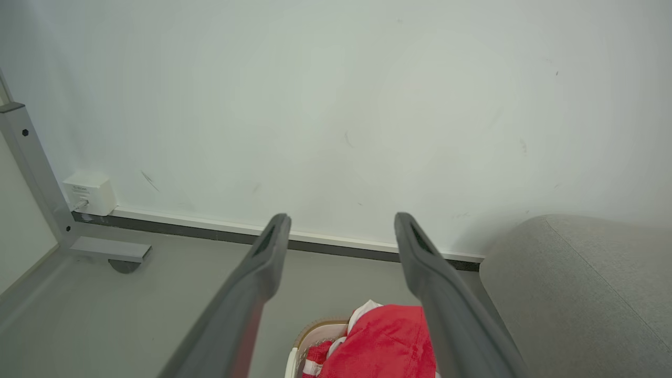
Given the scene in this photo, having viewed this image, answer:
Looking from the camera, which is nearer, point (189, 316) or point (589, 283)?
point (589, 283)

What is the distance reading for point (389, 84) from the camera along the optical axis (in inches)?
20.98

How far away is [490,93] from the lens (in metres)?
0.545

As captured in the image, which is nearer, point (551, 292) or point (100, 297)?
point (551, 292)

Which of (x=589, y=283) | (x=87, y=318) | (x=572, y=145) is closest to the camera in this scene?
(x=589, y=283)

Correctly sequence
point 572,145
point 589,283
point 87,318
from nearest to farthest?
point 589,283 < point 87,318 < point 572,145

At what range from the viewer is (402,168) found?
2.108 ft

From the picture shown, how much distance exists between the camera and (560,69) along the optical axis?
0.517m

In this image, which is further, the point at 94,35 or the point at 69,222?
the point at 69,222

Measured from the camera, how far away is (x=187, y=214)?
710mm

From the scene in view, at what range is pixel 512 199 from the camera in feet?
2.308

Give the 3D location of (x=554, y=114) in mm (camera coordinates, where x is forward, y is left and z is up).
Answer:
(570, -502, 197)

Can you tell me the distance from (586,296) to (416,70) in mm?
523

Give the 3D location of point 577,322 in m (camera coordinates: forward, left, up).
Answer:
(0.425, -0.421, -0.214)

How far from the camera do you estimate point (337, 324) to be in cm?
46.4

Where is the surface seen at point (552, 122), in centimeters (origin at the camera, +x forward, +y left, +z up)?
(58.0, -50.6, 18.3)

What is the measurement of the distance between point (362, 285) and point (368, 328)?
279 mm

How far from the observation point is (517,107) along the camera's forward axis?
562 mm

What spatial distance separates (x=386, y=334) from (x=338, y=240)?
0.338 meters

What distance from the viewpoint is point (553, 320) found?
1.524ft

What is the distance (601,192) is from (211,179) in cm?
107.3

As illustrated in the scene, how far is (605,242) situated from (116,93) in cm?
105.0

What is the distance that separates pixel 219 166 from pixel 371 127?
0.382 m
